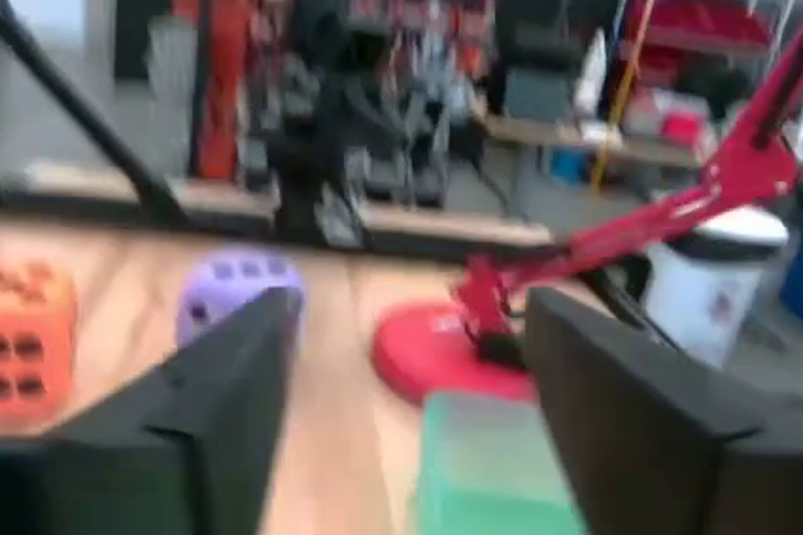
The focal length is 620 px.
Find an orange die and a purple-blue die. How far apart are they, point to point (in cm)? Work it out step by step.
Orange die: at (0, 324), depth ≈ 37.4 cm
Purple-blue die: at (237, 273), depth ≈ 46.7 cm
Gap in the image plane ≈ 13.1 cm
Depth gap = 46.7 − 37.4 = 9.3 cm
Straight-line distance = √(gap in the image plane² + depth gap²) = √(13.1² + 9.3²) = 16.1 cm
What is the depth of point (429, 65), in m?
2.27
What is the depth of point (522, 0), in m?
4.25
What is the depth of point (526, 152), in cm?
253.6
